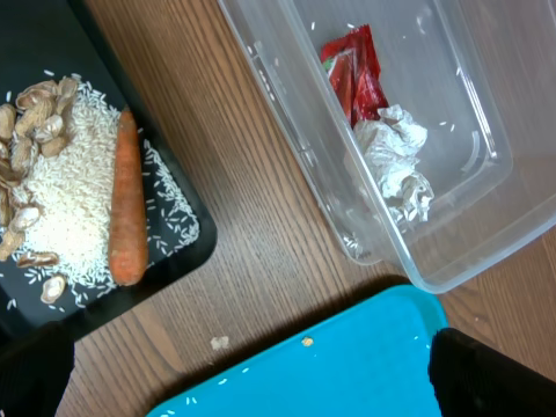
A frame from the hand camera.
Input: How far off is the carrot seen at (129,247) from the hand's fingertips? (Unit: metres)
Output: 0.189
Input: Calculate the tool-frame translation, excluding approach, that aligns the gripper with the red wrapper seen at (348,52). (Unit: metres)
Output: right 0.073, then up 0.054
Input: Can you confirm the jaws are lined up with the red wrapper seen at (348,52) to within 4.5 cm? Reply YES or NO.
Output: NO.
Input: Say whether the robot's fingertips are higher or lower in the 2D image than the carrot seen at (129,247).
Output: Lower.
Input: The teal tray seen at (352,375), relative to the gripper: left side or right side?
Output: right
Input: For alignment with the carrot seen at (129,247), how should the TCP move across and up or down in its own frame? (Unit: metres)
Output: left 0.087, then down 0.067
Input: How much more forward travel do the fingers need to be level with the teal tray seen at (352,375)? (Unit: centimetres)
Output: 17.8
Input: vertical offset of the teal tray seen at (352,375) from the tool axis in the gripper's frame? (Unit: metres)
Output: down 0.224
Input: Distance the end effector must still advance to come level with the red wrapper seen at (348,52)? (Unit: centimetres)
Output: 24.4
